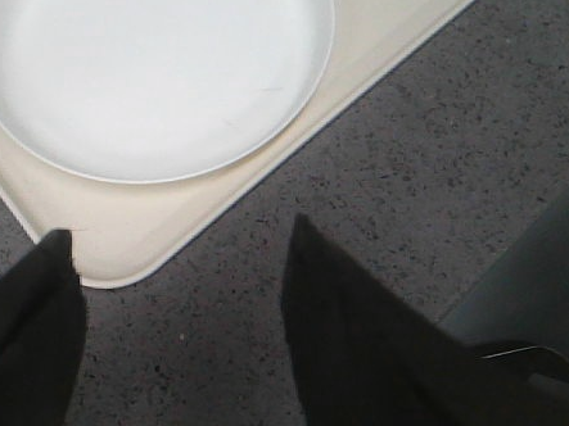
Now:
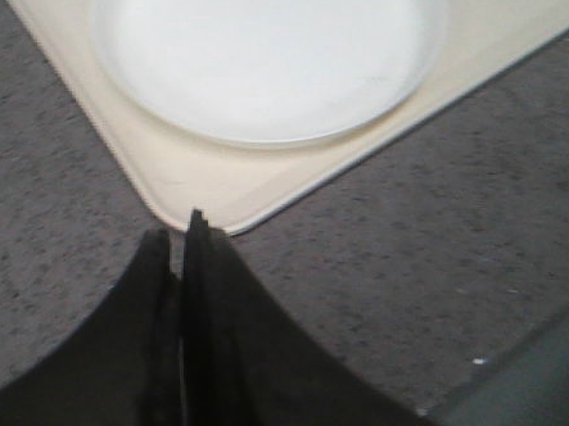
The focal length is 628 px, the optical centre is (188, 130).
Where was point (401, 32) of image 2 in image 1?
[292, 35]
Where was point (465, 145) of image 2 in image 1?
[361, 151]
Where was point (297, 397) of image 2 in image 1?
on the gripper
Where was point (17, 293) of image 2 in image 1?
out of view
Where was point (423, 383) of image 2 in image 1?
hidden
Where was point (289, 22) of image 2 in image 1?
[180, 35]
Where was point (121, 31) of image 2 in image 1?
[7, 64]
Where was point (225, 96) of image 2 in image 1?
[121, 125]
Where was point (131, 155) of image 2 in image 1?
[29, 202]
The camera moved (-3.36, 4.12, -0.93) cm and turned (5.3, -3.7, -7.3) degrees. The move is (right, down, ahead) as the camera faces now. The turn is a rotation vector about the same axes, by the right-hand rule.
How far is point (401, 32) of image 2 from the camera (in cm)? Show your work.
Same point in image 1: (292, 35)
Lens distortion: small
Corrected for the turn = (292, 35) rotated by (-5.3, 3.7, 7.3) degrees = (341, 109)
Shift in y = 109 - 32 = 77 px
Pixels from centre = 109 - 130 = -21 px
Depth = (focal length * move down - pixels from centre * move ahead) / shift = (628 * 4.12 - (-21) * (-0.93)) / 77 = (2587.36 - 19.53) / 77 = 2567.83 / 77 = 33.3 cm
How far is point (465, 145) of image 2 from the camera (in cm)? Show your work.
Same point in image 1: (361, 151)
Lens distortion: small
Corrected for the turn = (361, 151) rotated by (-5.3, 3.7, 7.3) degrees = (399, 236)
Shift in y = 236 - 145 = 91 px
Pixels from centre = 236 - 130 = 106 px
Depth = (focal length * move down - pixels from centre * move ahead) / shift = (628 * 4.12 - 106 * (-0.93)) / 91 = (2587.36 - (-98.58)) / 91 = 2685.94 / 91 = 29.5 cm
